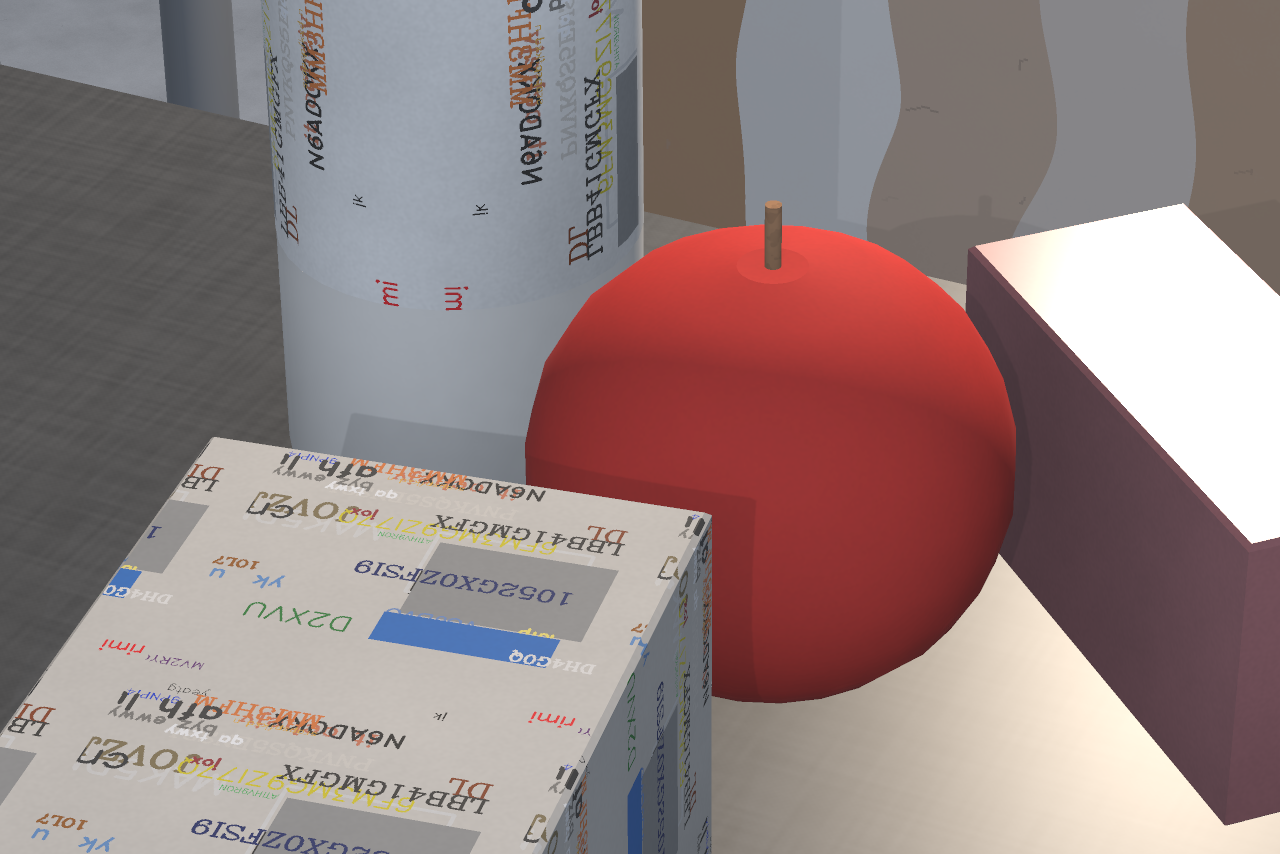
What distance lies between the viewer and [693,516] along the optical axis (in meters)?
0.519

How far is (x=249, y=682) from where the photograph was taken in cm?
48.8

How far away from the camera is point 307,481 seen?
526 millimetres

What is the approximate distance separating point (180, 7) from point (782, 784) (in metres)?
0.991

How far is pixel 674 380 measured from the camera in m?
0.569

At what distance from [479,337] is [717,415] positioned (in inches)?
2.95

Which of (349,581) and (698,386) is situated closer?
(349,581)

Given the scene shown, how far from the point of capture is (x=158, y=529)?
1.696 ft

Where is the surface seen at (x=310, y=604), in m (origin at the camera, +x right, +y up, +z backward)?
(-0.041, -0.022, -0.502)

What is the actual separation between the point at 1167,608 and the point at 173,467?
176 mm

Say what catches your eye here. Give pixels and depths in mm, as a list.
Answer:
- box [1150, 476]: 578 mm

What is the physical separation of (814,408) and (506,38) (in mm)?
81

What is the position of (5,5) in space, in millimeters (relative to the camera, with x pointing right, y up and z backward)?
(-381, 253, -2396)

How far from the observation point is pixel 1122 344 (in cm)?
59.8

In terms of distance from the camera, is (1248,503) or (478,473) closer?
(1248,503)

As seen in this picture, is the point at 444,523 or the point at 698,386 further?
the point at 698,386

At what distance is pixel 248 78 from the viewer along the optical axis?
2.312 m

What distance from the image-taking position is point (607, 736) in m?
0.483
